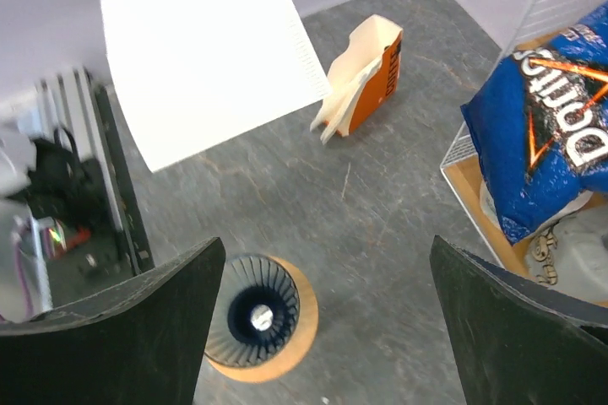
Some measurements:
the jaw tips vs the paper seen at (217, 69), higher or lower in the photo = lower
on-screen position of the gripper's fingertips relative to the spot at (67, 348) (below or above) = above
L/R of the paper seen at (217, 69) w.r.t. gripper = left
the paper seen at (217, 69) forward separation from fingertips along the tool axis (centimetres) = 7.5
